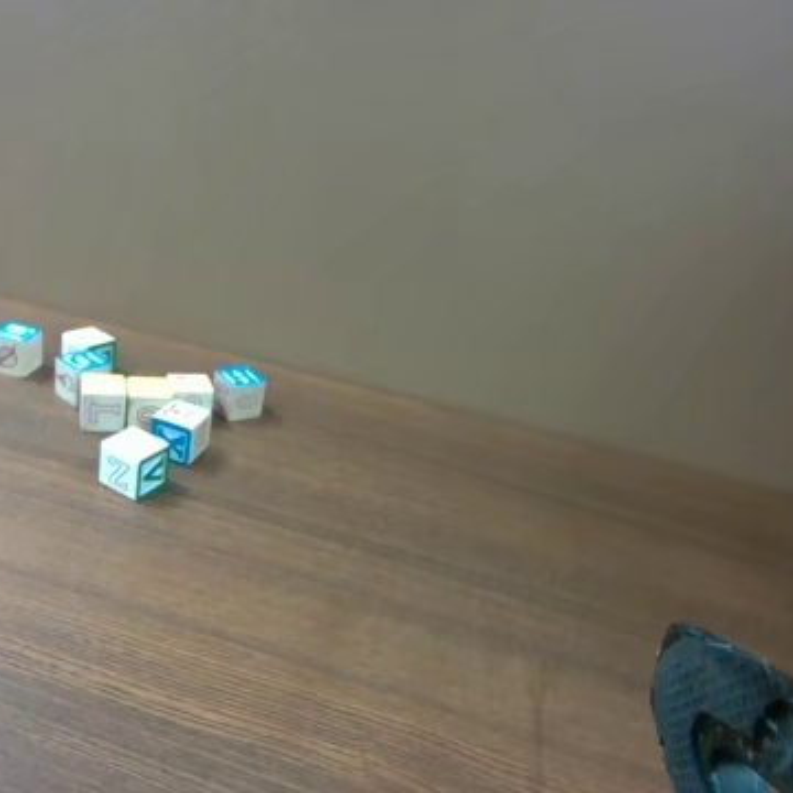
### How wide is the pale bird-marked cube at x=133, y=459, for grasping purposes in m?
0.040

